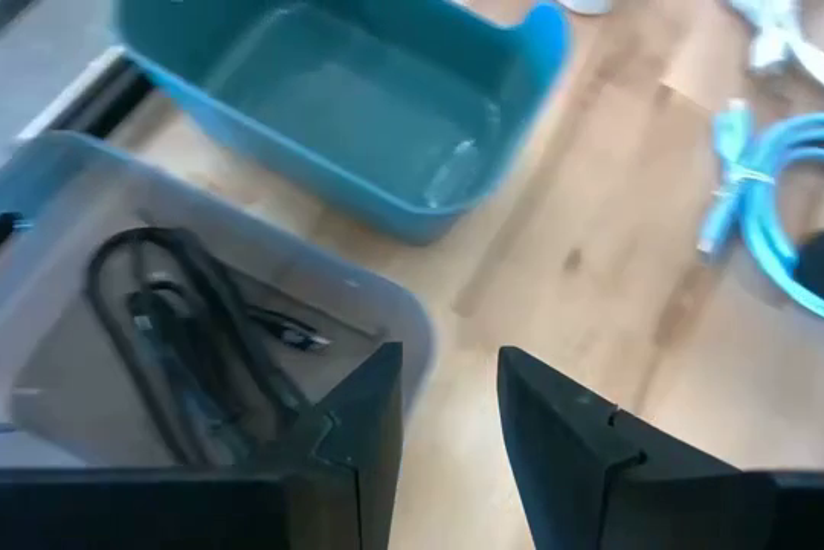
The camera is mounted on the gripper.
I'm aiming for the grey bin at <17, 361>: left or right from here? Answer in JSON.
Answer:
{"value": "left"}
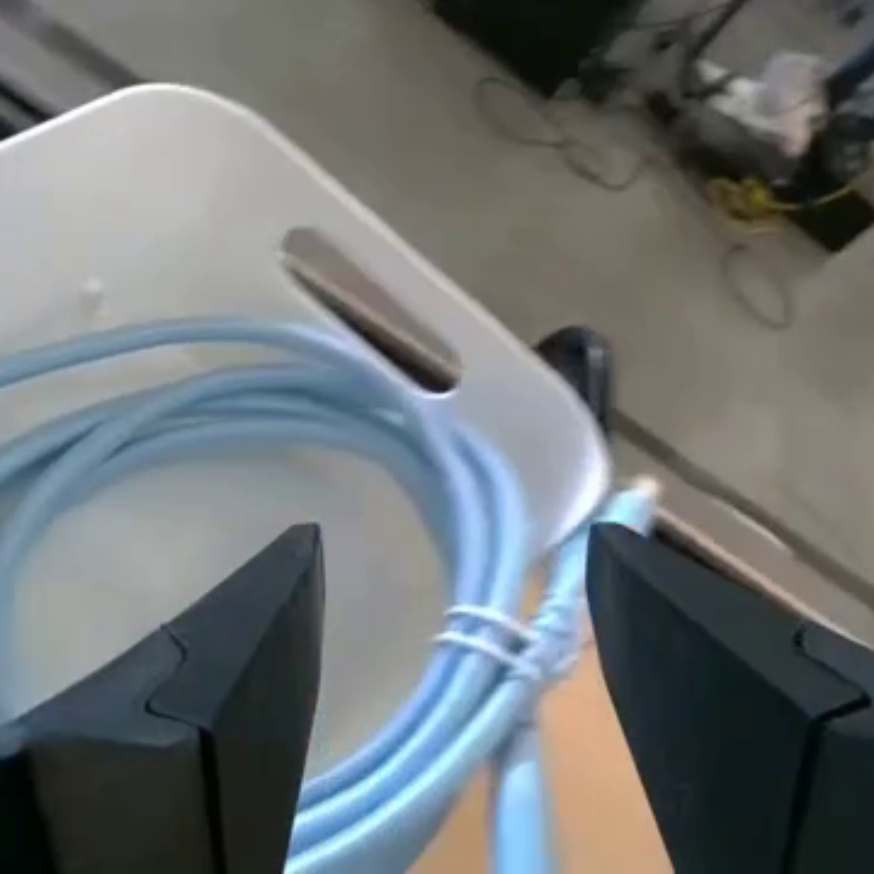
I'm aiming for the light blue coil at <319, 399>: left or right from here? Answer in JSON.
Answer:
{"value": "left"}
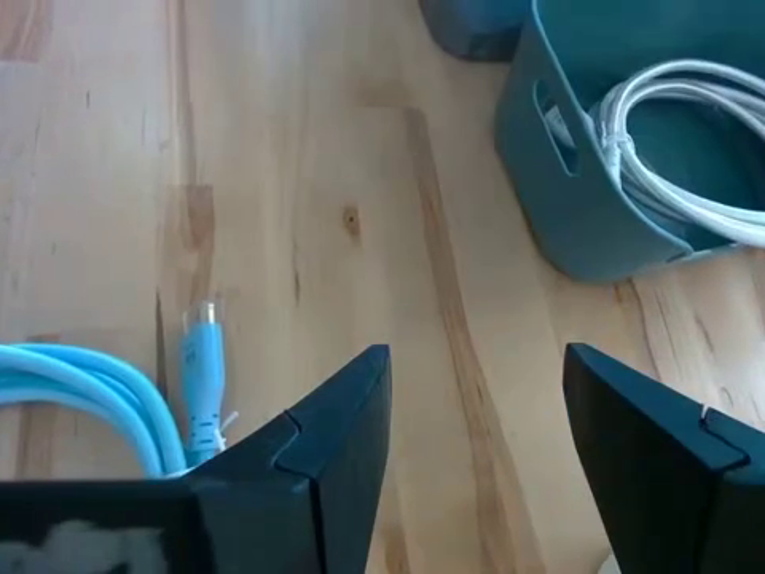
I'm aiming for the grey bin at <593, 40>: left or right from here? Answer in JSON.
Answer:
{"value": "right"}
